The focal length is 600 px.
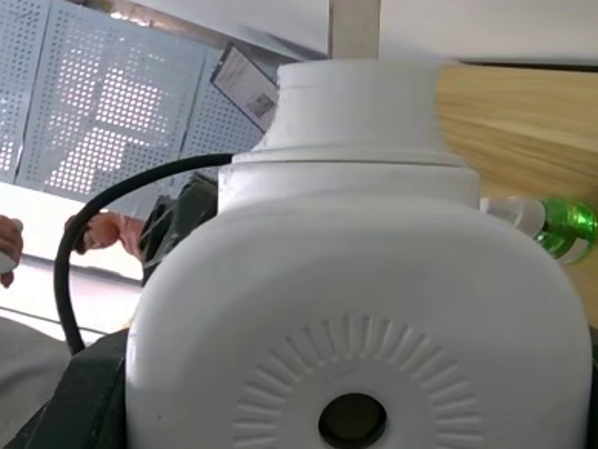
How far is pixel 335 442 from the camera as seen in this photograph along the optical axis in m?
0.074

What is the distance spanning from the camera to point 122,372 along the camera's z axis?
0.075 metres

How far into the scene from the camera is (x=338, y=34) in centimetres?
8.8

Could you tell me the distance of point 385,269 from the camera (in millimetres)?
68

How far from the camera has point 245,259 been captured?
0.068 meters

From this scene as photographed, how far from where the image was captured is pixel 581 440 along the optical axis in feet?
0.237

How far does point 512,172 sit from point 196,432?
1.510 ft

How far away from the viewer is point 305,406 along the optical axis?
7.0 cm

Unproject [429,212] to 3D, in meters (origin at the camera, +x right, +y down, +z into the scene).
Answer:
(0.015, -0.001, 0.070)

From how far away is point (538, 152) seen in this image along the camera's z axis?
0.460m

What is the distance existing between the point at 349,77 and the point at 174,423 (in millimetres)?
48

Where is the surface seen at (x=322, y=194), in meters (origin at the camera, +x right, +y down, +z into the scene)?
(0.003, -0.004, 0.073)

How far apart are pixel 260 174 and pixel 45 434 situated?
4.0cm

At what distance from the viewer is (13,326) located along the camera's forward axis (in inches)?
33.98

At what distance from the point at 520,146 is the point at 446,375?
45.1 cm

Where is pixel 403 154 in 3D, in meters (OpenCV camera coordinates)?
(0.013, -0.009, 0.075)

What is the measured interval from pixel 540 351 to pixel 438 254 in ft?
0.055
